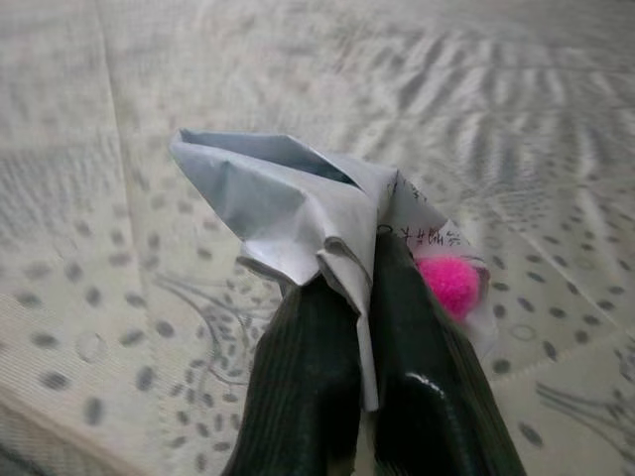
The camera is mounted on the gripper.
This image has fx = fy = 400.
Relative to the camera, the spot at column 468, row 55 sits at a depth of 18.4 inches.
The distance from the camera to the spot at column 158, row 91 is 11.8 inches.
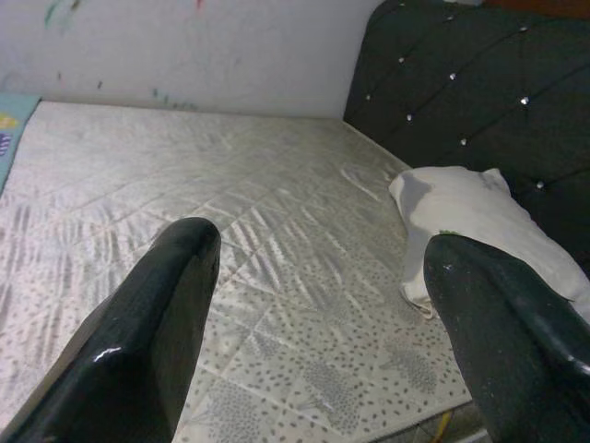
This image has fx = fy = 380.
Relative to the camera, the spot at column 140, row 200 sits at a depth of 33.2 inches.
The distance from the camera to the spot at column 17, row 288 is 22.6 inches.
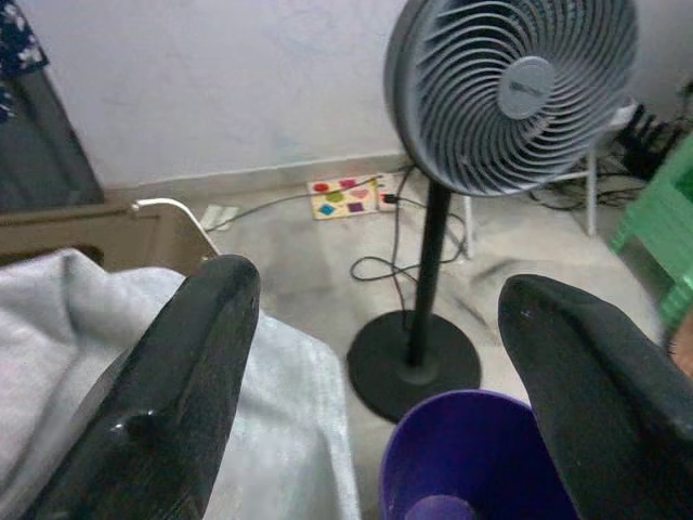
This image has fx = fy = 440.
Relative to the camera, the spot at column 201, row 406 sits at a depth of 2.6 inches.
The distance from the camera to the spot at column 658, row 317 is 42.5 inches.
